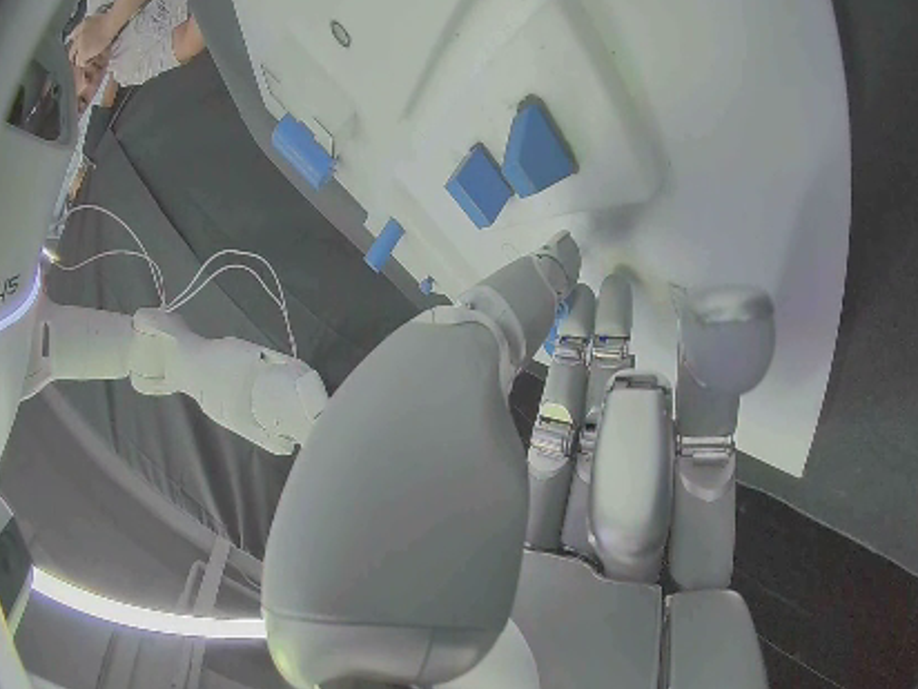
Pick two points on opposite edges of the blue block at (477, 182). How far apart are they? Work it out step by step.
Actual size ≈ 2.0 cm
Edge pixels: (463, 164), (498, 210)
Size in pixels = sqrt((498 - 463)^2 + (210 - 164)^2) = 58 px
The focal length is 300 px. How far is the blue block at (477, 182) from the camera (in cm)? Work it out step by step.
Depth = focal length * actual size / size in pixels = 300 * 2.0 / 58 = 10.3 cm
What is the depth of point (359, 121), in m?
0.159
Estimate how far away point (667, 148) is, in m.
0.067
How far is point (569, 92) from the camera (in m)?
0.065
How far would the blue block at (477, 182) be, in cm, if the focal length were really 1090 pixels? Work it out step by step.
Depth = focal length * actual size / size in pixels = 1090 * 2.0 / 58 = 37.6 cm
